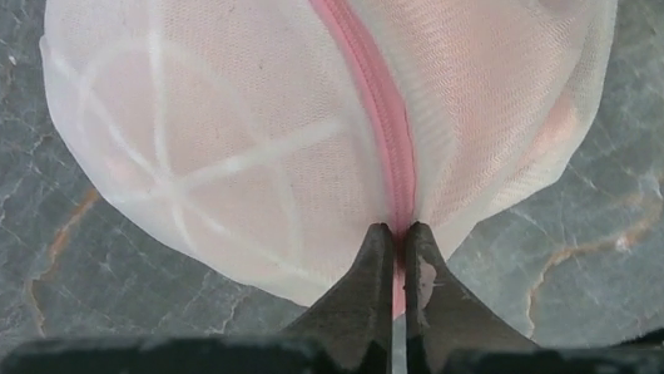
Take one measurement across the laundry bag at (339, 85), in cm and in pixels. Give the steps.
True span ≈ 17.4 cm
Endpoints: (45, 85), (601, 85)
Apparent span = 601 − 45 = 556 px
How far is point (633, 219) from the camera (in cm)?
21.4
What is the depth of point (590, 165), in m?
0.210
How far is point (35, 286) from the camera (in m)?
0.265
